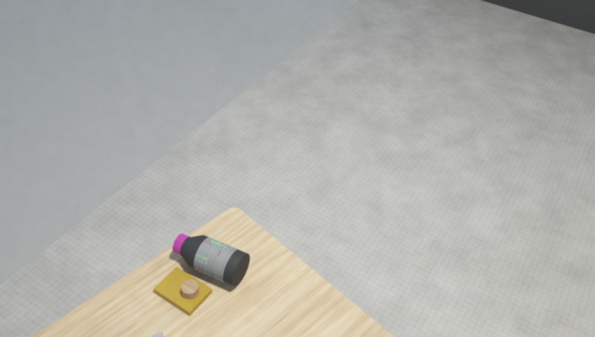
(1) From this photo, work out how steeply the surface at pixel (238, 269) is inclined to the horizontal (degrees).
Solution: 89
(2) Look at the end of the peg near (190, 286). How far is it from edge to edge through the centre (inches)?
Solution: 0.9
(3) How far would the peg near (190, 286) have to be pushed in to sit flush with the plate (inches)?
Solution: 0.5
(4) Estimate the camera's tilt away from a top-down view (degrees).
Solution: 47
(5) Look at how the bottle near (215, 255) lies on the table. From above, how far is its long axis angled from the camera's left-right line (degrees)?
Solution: 26
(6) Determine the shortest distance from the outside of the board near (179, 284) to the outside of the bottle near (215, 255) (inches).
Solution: 0.3
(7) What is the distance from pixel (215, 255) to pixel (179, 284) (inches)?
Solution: 2.7
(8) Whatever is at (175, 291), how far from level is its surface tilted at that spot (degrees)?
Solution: 0
